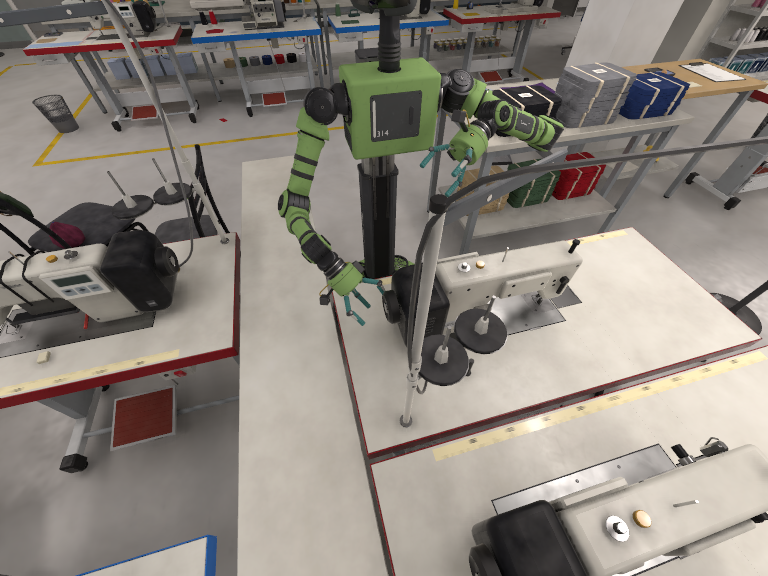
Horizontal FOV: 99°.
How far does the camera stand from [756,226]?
2.471 m

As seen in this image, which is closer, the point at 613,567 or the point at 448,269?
the point at 613,567

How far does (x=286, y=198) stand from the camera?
100.7 centimetres

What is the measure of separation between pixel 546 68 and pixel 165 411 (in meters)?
5.942

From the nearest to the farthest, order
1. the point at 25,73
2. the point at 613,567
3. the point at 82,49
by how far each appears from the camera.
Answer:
1. the point at 613,567
2. the point at 82,49
3. the point at 25,73

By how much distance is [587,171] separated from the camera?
2.127 meters

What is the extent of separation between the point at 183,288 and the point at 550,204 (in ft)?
7.238

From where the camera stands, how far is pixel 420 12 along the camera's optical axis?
11.416 ft

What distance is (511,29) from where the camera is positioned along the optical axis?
19.995 ft

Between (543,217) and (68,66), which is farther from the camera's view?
(68,66)

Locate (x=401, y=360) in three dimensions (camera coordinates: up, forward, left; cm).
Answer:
(-20.4, 92.6, -4.9)

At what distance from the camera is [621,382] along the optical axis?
35.65 inches

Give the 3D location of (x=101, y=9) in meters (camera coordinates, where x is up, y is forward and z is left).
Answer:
(0.604, 0.712, 0.612)

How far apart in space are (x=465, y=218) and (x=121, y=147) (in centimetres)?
345.3

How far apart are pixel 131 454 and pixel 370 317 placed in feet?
4.405

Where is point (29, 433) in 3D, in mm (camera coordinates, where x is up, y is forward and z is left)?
(-675, 1525, 1645)

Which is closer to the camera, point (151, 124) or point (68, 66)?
point (151, 124)

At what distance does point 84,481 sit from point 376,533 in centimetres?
148.4

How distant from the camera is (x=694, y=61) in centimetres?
230.7

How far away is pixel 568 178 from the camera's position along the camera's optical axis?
2.142 metres

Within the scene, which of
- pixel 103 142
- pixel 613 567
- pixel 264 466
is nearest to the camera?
pixel 613 567

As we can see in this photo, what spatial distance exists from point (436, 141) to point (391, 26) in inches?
53.54

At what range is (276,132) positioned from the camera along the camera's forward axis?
11.344 feet
